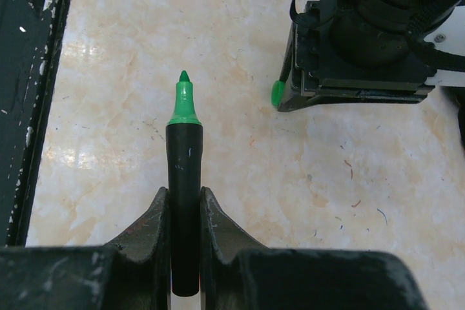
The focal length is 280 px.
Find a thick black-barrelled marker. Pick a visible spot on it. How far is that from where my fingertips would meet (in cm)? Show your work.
Where the fingertips would meet: at (188, 195), depth ≈ 14.9 cm
Thick black-barrelled marker: at (185, 128), depth ≈ 11.5 cm
Ahead = object depth - fingertip depth = 11.5 - 14.9 = -3.4 cm
Right of the fingertips ≈ 0.0 cm
Down from the fingertips ≈ -3.2 cm
Straight-line distance = √(ahead² + right² + down²) = √((-3.4)² + 0.0² + (-3.2)²) = 4.7 cm
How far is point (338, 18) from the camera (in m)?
0.188
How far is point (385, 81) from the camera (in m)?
0.192
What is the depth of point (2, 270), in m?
0.033
